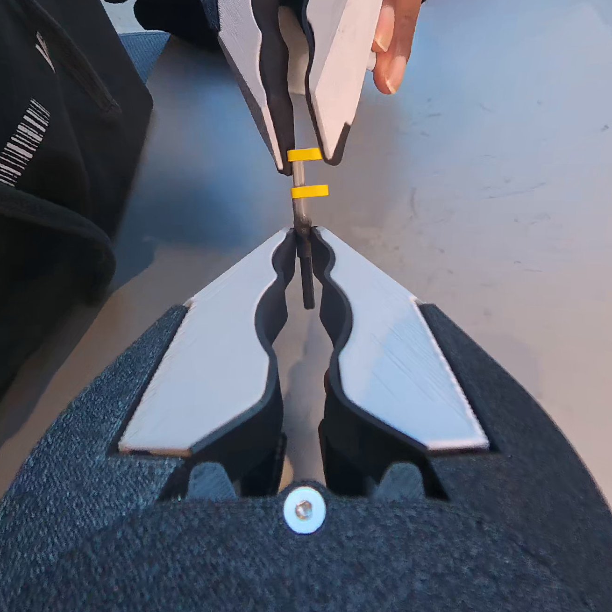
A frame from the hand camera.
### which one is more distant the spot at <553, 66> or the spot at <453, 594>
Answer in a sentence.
In this photo, of the spot at <553, 66> and the spot at <453, 594>, the more distant one is the spot at <553, 66>.

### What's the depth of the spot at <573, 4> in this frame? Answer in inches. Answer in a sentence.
Looking through the camera, the spot at <573, 4> is about 9.4 inches away.

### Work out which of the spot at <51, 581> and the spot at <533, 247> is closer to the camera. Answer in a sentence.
Measured from the camera, the closer of the spot at <51, 581> and the spot at <533, 247> is the spot at <51, 581>.

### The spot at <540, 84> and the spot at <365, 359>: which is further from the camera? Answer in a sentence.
As for the spot at <540, 84> and the spot at <365, 359>, the farther away is the spot at <540, 84>.

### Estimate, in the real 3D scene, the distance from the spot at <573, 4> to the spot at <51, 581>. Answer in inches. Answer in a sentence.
From the spot at <573, 4> to the spot at <51, 581> it is 14.9 inches.

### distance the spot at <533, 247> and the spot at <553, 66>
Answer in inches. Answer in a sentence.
Measured in 3D, the distance from the spot at <533, 247> to the spot at <553, 66> is 5.4 inches.

